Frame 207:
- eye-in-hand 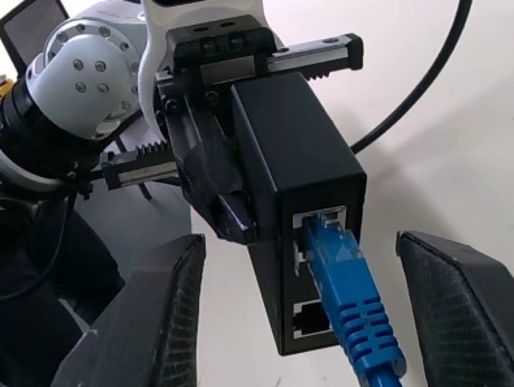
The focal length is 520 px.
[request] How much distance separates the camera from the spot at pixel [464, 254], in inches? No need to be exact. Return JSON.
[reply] {"answer_in": 3}
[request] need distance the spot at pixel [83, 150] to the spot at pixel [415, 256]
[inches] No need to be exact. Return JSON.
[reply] {"answer_in": 10}
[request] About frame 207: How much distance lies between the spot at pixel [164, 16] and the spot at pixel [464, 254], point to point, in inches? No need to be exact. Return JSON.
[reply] {"answer_in": 6}
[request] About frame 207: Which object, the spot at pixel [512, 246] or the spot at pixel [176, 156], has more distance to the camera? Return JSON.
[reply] {"answer": "spot at pixel [512, 246]"}
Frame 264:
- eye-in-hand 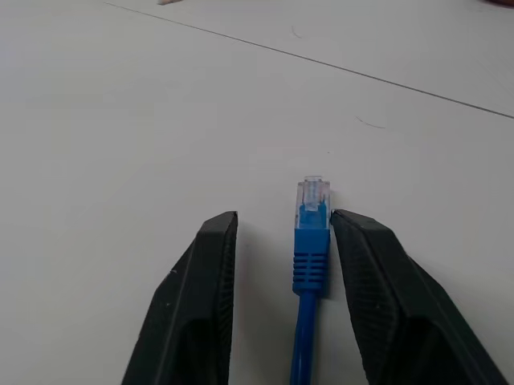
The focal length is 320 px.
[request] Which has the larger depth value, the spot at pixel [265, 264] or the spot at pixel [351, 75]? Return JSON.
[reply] {"answer": "spot at pixel [351, 75]"}
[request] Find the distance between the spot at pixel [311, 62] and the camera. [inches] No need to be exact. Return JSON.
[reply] {"answer_in": 7}
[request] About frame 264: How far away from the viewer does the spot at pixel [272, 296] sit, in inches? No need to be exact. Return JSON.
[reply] {"answer_in": 4}
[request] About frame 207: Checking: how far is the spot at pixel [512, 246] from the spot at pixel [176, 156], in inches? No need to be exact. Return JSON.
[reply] {"answer_in": 6}
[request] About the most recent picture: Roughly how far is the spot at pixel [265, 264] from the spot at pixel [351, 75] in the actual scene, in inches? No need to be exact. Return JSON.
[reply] {"answer_in": 5}
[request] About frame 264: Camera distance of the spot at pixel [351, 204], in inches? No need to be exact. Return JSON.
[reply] {"answer_in": 5}
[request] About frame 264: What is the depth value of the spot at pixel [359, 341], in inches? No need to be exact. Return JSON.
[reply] {"answer_in": 3}
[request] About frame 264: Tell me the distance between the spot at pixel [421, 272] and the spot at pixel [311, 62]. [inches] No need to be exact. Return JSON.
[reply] {"answer_in": 6}
